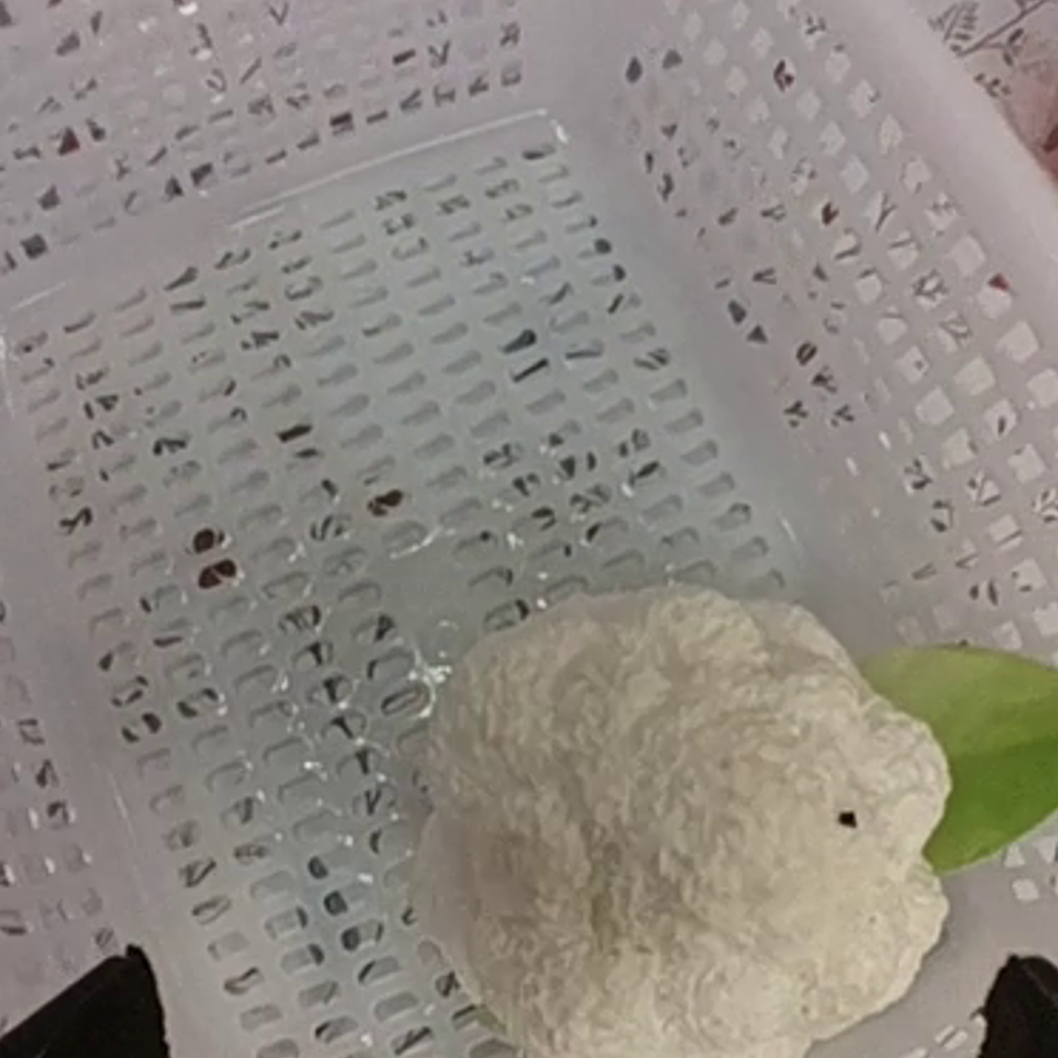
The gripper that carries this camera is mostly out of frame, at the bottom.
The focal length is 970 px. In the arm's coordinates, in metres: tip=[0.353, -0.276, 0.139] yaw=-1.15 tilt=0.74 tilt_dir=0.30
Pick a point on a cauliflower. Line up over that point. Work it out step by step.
Cauliflower: pixel (678, 885)
Going straight down, the gripper lands at: (532, 943)
Gap right in the picture: about 0.022 m
Gap up in the picture: about 0.011 m
Picture right, in the arm's axes = (cos(yaw), sin(yaw)) = (cos(-1.15), sin(-1.15)) = (0.408, -0.913)
Picture up, in the arm's axes = (-sin(yaw), cos(yaw)) = (0.913, 0.408)
Move = gap right * picture right + gap up * picture up = 0.022 * (0.408, -0.913) + 0.011 * (0.913, 0.408) = (0.019, -0.016) m
New position = tip + move = (0.353, -0.276) + (0.019, -0.016) = (0.372, -0.292) m
Length of the move = sqrt(0.019^2 + (-0.016)^2) = 0.025 m
Lined up before the move (within 0.02 m)? 0.025 >= 0.02, so no
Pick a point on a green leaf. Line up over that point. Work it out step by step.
Green leaf: pixel (1019, 729)
Going straight down, the gripper lands at: (532, 943)
Gap right in the picture: about 0.099 m
Gap up in the picture: about 0.037 m
Picture right, in the arm's axes = (cos(yaw), sin(yaw)) = (cos(-1.15), sin(-1.15)) = (0.408, -0.913)
Picture up, in the arm's axes = (-sin(yaw), cos(yaw)) = (0.913, 0.408)
Move = gap right * picture right + gap up * picture up = 0.099 * (0.408, -0.913) + 0.037 * (0.913, 0.408) = (0.074, -0.075) m
New position = tip + move = (0.353, -0.276) + (0.074, -0.075) = (0.427, -0.351) m
Length of the move = sqrt(0.074^2 + (-0.075)^2) = 0.105 m
Lined up before the move (within 0.02 m)? 0.105 >= 0.02, so no
